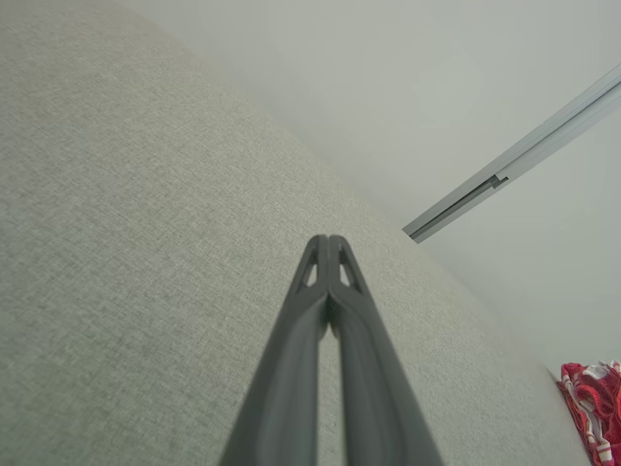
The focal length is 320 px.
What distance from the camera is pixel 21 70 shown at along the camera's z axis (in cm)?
21.4

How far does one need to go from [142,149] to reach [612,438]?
67.4cm

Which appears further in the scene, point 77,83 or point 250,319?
point 77,83

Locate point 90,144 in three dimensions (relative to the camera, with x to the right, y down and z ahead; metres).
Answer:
(-0.141, -0.057, 0.210)

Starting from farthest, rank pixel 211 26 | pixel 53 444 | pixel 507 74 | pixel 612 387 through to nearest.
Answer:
pixel 211 26
pixel 507 74
pixel 612 387
pixel 53 444

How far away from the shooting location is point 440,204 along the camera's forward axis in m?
0.735

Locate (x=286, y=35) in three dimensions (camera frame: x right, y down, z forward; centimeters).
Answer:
(-4.8, -40.0, 62.7)

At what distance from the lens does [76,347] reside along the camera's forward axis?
14.5 cm

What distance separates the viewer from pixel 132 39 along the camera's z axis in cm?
32.7

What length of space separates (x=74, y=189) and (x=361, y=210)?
0.304 m

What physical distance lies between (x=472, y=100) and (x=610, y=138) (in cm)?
29.1

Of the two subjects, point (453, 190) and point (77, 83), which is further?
point (453, 190)

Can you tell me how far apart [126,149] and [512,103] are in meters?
0.669

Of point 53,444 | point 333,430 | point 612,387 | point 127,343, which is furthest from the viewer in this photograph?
point 612,387

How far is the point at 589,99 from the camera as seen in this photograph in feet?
1.796

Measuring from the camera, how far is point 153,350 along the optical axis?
16.2 cm

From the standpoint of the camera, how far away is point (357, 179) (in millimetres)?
749

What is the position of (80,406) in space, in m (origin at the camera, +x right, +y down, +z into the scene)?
(-0.093, 0.070, 0.135)

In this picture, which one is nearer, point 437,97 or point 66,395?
point 66,395

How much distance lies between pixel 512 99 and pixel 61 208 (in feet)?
2.338

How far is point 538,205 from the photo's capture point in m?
0.679

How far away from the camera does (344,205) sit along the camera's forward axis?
38.5 cm

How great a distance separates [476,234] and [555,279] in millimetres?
244
